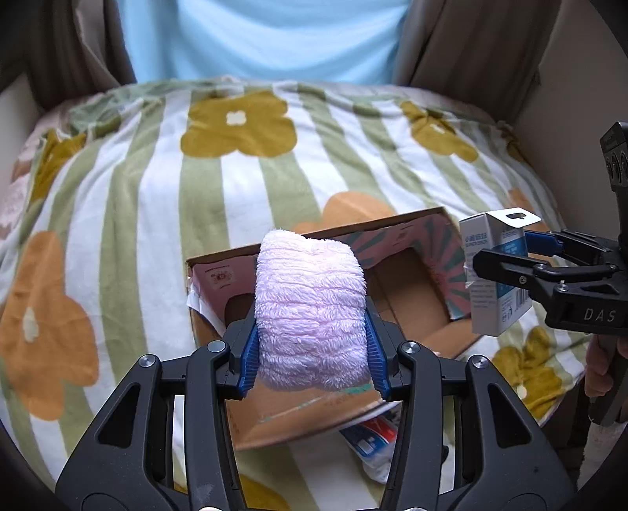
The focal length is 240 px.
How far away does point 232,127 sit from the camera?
0.449 metres

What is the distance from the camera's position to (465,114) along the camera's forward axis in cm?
73.1

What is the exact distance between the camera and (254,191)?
1.193 feet

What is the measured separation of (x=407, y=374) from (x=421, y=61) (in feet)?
3.460

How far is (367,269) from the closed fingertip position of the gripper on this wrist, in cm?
21.9

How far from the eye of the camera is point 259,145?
43.7 centimetres

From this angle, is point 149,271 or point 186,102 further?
point 186,102

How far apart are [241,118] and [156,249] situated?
0.343m

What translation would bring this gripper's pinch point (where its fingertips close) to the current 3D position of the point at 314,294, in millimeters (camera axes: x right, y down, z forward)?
(0, -13, -34)

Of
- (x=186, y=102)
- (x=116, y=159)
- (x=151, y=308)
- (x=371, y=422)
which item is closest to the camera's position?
(x=371, y=422)

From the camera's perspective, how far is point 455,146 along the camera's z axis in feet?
1.903

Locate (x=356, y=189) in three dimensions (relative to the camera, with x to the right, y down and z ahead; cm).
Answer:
(7.4, -8.9, 41.5)

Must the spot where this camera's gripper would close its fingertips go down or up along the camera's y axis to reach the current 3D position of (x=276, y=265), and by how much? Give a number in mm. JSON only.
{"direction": "up", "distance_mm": 24}

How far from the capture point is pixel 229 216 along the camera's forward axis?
1.107 ft

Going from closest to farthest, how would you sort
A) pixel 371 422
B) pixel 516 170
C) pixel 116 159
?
pixel 371 422
pixel 116 159
pixel 516 170

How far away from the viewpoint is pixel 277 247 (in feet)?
0.368

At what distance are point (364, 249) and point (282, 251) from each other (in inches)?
7.71

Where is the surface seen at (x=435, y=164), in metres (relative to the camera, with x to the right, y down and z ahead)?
(0.297, -0.185, 0.518)

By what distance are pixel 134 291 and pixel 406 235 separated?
374 millimetres

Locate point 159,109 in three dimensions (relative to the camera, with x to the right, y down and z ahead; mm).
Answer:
(-391, -331, 450)

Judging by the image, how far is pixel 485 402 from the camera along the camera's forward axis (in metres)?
0.044

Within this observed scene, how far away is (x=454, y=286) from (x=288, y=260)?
28.5 cm

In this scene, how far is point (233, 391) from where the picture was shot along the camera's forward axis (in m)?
0.062

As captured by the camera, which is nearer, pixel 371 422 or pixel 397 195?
pixel 371 422

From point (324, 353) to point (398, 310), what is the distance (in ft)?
0.854

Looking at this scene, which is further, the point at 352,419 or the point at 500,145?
the point at 500,145

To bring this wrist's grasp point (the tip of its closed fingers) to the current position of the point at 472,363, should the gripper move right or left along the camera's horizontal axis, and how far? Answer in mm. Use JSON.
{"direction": "right", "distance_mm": 54}
